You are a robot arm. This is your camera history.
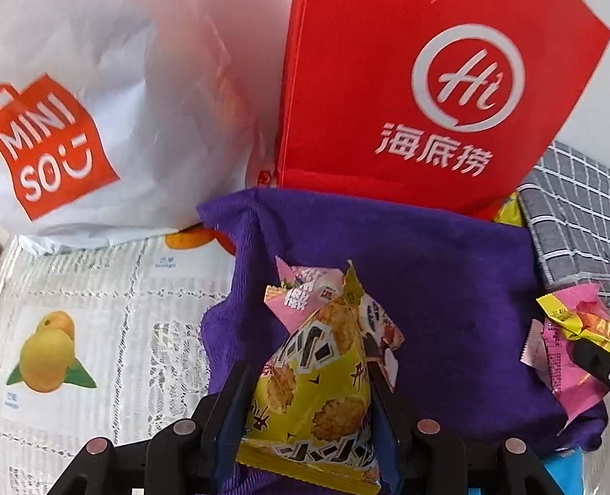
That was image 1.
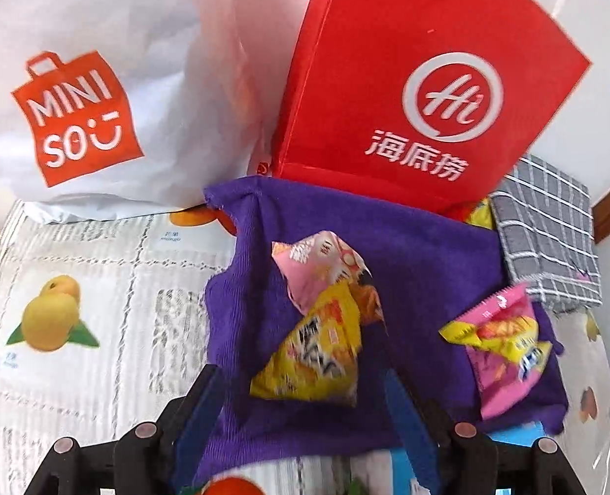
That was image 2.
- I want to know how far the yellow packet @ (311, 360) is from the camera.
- 14.6 cm
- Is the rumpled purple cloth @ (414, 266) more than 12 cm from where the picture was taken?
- Yes
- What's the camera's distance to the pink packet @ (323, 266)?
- 18.9 cm
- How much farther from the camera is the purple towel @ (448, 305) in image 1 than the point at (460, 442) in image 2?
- 16.5 cm
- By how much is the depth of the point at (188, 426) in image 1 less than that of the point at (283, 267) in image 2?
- 12.8 cm
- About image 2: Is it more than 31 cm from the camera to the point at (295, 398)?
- No
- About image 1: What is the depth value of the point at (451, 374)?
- 18.8 cm
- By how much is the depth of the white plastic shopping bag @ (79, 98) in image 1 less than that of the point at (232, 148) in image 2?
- 11.9 cm
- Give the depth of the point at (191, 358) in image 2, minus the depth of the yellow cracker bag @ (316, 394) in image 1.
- 10.5 cm
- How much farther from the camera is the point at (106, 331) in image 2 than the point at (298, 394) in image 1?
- 9.6 cm
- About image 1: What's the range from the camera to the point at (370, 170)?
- 22.3 cm
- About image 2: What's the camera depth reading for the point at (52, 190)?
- 17.0 cm
